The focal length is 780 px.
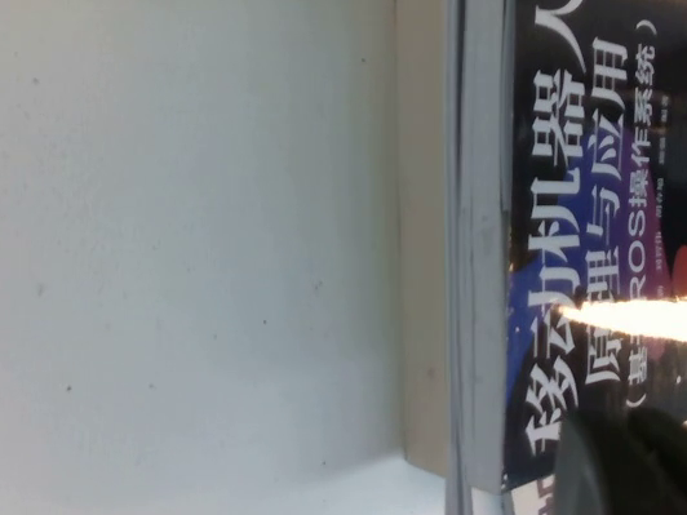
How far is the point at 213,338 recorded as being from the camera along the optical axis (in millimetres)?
218

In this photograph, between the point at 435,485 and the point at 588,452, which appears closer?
the point at 588,452

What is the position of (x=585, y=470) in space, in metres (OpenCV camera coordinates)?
(0.030, 0.027, 0.099)

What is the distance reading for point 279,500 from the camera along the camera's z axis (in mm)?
236

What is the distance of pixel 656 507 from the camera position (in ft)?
0.276

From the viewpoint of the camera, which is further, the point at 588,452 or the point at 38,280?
the point at 38,280

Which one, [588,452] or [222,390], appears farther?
[222,390]

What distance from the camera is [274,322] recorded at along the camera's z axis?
0.234 meters

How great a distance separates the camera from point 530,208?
0.817 ft

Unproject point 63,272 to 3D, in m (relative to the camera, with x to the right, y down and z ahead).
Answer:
(-0.067, 0.004, 0.186)

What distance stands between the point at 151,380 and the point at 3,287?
0.047 meters

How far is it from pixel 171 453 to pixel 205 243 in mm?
58

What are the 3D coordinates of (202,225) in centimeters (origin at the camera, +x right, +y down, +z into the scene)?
(-3.9, -0.9, 21.5)

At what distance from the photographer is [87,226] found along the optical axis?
190 mm

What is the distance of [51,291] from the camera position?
18.4 cm

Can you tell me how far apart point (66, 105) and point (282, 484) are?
0.414ft

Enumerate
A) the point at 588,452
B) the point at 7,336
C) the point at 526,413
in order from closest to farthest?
the point at 588,452
the point at 7,336
the point at 526,413

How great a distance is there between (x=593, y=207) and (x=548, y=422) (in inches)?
2.97

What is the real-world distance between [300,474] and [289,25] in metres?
0.138

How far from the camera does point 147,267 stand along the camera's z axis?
0.666ft

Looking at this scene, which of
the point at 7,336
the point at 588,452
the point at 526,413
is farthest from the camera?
the point at 526,413

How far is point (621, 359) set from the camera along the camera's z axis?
0.291 metres

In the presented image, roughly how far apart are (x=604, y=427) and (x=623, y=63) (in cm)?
21.3
